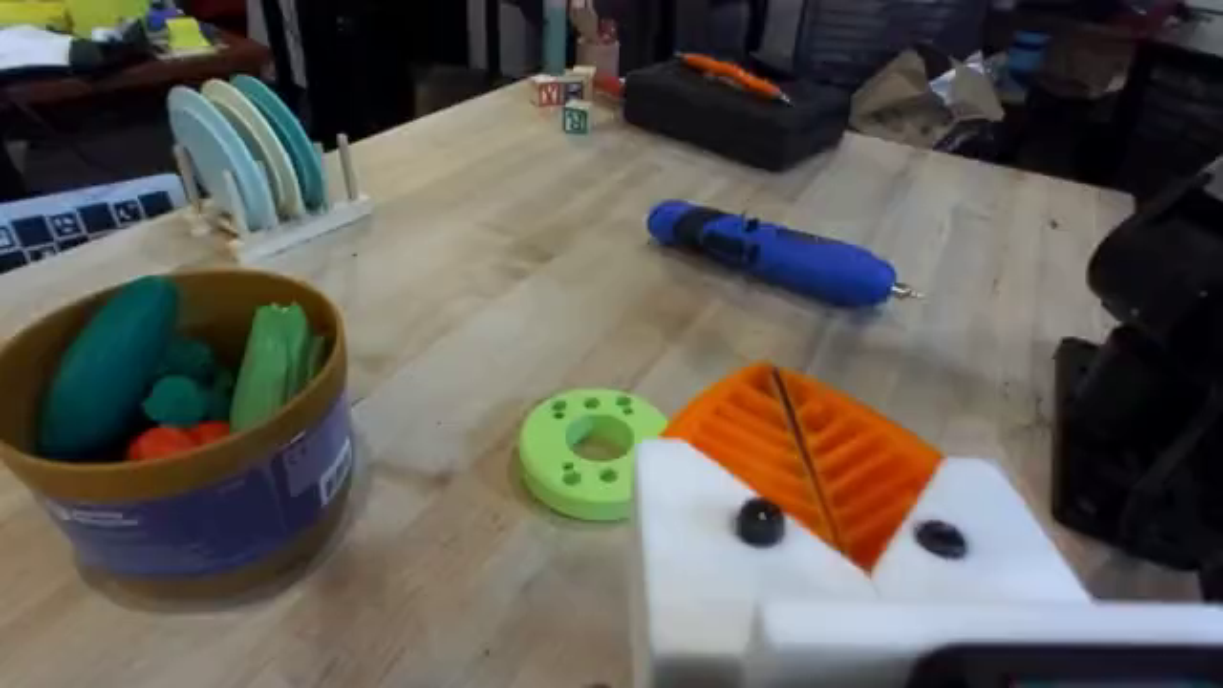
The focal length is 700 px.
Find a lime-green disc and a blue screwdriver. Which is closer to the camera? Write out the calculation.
Lime-green disc: pixel (587, 427), depth: about 40.2 cm
Blue screwdriver: pixel (826, 268), depth: about 53.0 cm
Compare the depths: 40.2 < 53.0
Closer to the camera: lime-green disc
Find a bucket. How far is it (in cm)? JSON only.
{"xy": [197, 524], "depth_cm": 26.8}
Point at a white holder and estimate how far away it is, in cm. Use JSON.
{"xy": [253, 247], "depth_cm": 54.4}
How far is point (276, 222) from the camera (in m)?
0.56
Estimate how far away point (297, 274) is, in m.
0.54
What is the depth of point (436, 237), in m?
0.60
